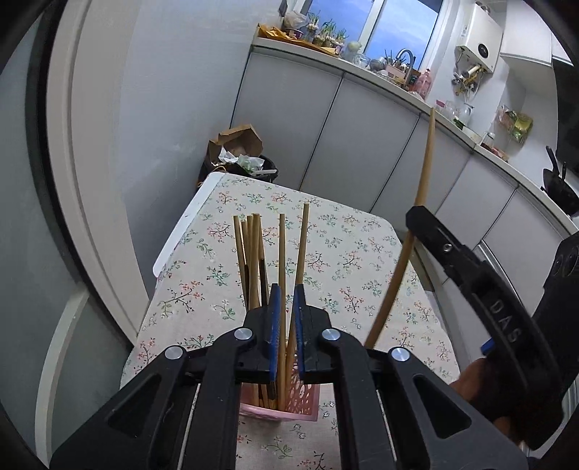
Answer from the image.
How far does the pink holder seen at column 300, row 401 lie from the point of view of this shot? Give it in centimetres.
Maybe 18 centimetres.
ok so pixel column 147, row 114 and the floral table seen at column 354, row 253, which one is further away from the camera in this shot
The more distant is the floral table seen at column 354, row 253.
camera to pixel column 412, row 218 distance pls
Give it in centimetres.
Looks like 13 centimetres.
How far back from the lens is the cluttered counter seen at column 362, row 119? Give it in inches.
The cluttered counter seen at column 362, row 119 sits about 33 inches away.
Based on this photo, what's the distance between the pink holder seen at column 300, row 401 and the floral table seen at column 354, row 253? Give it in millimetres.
Straight line: 388 millimetres.
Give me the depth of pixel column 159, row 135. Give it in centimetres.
Maybe 39 centimetres.
